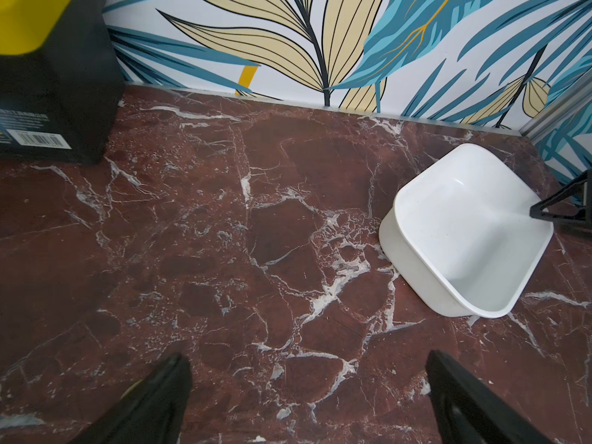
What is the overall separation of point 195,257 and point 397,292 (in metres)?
0.238

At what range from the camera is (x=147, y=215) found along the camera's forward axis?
284mm

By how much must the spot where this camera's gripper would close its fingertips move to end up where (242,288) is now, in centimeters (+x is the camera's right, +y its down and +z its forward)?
(-6.1, 1.6, 17.3)

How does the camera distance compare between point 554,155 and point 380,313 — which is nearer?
point 380,313

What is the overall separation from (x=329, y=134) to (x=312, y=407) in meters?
0.349

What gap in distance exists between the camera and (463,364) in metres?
0.280

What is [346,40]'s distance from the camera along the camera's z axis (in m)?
0.380

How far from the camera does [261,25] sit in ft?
1.152

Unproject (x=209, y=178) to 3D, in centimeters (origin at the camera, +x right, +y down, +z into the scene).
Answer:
(-10.8, -5.2, 32.3)

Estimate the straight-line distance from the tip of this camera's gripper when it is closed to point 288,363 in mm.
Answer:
168

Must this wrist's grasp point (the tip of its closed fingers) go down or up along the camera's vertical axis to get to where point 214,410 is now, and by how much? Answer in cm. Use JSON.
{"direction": "down", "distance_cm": 10.1}

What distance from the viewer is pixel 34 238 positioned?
9.90 inches

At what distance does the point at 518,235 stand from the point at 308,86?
1.305 feet

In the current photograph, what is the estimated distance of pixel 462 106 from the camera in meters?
0.515

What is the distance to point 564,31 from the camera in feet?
1.336

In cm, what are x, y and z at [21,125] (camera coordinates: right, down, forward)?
(-25.0, -8.3, 24.1)

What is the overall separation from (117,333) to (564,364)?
1.717ft

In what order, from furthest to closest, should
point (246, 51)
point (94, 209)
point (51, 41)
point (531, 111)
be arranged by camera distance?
point (531, 111) > point (246, 51) > point (94, 209) > point (51, 41)

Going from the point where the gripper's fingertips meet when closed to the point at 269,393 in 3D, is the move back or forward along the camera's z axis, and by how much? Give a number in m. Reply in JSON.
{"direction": "forward", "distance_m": 0.134}

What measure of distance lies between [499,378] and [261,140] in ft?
1.367

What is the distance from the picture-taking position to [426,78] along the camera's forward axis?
451 millimetres

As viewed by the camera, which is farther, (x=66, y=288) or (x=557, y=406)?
(x=557, y=406)

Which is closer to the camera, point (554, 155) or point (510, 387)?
point (510, 387)

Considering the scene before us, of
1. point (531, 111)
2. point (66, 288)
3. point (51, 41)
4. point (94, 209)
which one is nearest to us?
point (51, 41)

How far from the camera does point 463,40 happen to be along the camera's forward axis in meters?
0.401

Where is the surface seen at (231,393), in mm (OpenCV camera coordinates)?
(-57, 142, 225)

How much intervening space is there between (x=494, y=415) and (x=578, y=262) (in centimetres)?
55.2
